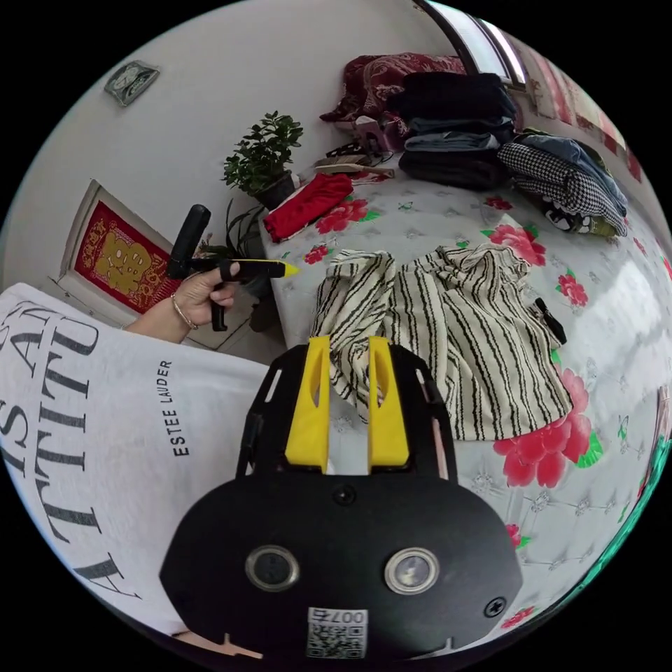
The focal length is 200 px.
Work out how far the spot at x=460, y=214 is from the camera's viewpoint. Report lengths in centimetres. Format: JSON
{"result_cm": 43.7}
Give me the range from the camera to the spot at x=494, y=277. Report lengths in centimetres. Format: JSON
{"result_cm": 30.0}
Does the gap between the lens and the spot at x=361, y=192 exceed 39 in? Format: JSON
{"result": false}
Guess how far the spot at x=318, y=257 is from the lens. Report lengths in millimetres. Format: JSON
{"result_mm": 587}
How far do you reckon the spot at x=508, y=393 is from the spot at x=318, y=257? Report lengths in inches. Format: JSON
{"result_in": 23.5}
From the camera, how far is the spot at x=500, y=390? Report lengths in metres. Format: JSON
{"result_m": 0.237}
